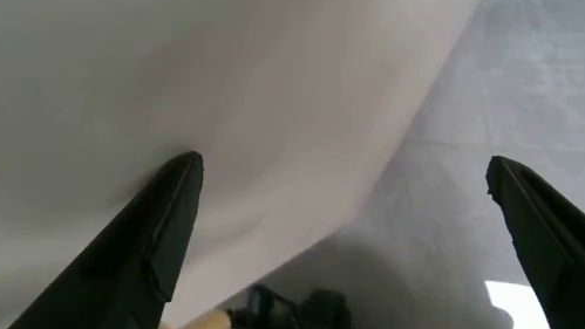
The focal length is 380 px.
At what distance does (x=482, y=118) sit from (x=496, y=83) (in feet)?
0.20

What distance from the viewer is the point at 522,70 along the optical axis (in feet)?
1.92

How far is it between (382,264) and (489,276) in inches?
6.94

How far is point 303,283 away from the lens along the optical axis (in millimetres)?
737

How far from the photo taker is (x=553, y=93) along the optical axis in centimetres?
56.9

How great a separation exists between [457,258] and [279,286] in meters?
0.34

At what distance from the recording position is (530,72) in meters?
0.58

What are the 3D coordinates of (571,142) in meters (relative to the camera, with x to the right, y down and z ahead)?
(0.429, -0.035, 0.560)

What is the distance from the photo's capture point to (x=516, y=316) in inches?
23.40

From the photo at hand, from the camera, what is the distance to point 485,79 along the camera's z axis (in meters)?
0.61

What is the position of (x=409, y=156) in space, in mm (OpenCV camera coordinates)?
(204, -14, 656)

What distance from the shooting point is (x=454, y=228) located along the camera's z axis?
62.6 cm

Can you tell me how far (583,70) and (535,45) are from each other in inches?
3.15

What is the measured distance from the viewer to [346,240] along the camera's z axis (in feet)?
2.30

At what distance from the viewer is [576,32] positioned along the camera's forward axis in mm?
559

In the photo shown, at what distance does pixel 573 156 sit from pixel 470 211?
0.17 m

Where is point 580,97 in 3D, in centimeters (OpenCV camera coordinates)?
(43.9, -10.2, 55.6)

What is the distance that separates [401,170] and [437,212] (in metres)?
0.09
